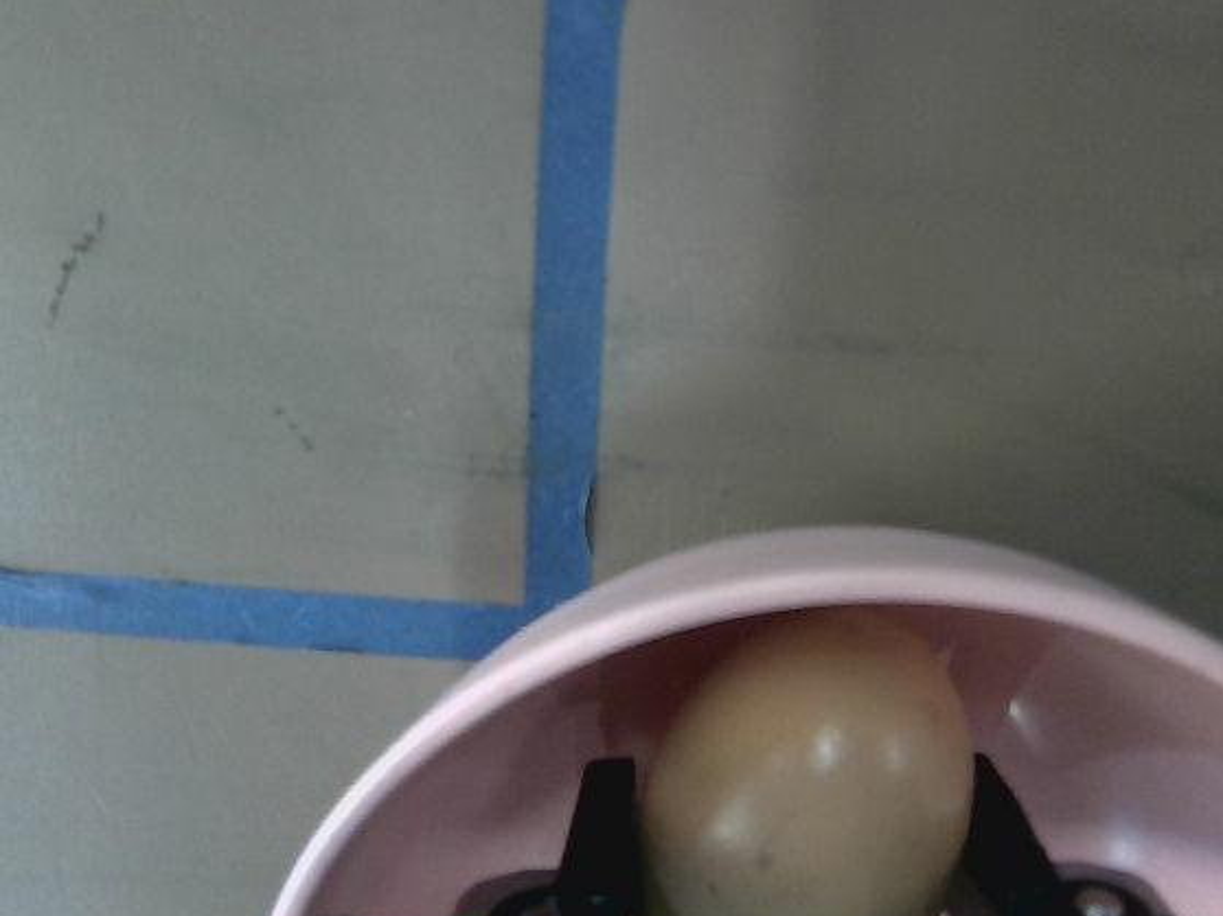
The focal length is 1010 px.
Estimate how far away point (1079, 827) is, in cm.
15.4
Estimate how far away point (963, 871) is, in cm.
13.2
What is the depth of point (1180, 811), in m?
0.137
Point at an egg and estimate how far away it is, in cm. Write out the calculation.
Location: (812, 776)
Endpoints: (643, 791), (972, 791)
Apparent span = 972 - 643 = 329 px
True span: about 4.5 cm
Distance = focal length * true span / apparent span = 1010 * 4.5 / 329 = 13.8 cm
